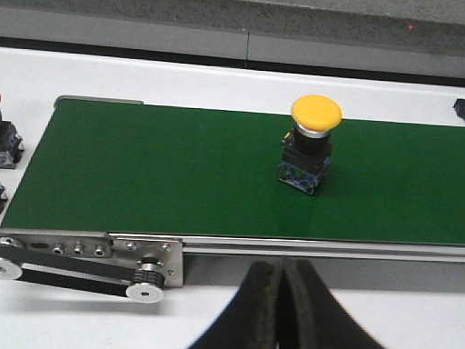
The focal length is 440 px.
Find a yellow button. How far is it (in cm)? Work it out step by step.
Pixel: (314, 112)
Endpoints: (291, 113), (341, 113)
Span in the image = 341 - 291 = 50 px
Real span ≈ 3.6 cm
Depth = focal length · real span / span in the image = 440 · 3.6 / 50 = 31.7 cm
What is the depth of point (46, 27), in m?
0.56
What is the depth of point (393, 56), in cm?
59.5
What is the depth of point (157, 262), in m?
0.34
